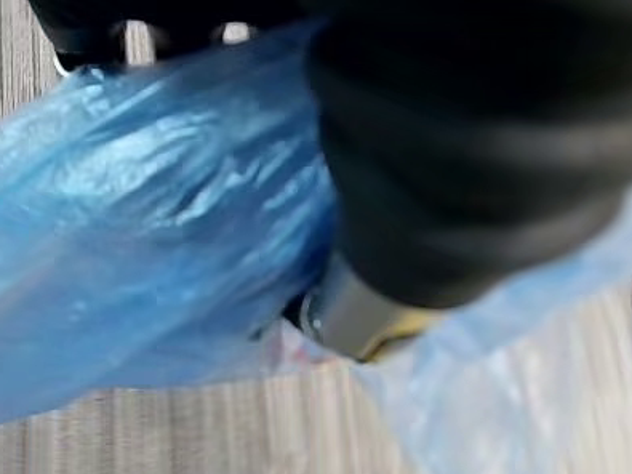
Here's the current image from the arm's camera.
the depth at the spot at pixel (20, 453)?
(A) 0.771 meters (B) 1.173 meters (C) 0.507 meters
C
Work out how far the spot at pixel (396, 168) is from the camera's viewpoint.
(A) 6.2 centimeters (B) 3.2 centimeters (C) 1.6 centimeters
A
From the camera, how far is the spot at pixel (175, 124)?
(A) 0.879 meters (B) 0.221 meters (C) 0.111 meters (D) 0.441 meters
C
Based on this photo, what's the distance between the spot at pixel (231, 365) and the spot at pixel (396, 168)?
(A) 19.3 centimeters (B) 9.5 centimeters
B
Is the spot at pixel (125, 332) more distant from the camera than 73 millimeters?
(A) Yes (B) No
A
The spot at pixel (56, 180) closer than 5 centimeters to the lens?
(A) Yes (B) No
B
